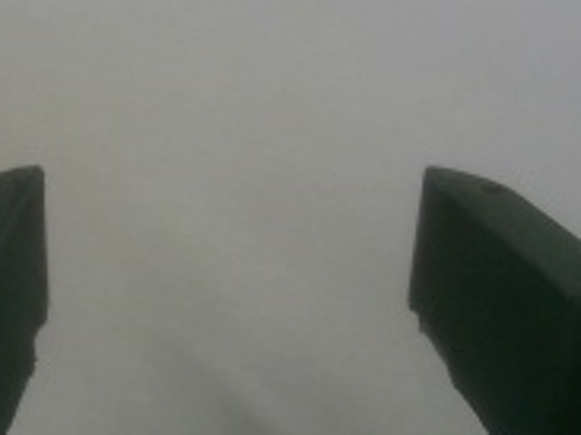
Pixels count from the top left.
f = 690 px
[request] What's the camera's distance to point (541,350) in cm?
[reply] Approximately 8.2 centimeters.
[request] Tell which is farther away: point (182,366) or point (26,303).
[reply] Probably point (182,366).
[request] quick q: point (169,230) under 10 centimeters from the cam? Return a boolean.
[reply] false
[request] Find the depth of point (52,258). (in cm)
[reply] I'd say 17.3 centimeters.
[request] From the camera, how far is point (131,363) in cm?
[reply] I'd say 15.9 centimeters.
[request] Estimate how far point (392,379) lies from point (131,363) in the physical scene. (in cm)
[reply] Around 6.0 centimeters, point to point.
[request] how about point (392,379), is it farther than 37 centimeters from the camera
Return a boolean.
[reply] false
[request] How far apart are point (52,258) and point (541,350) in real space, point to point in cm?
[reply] Close to 12.7 centimeters.
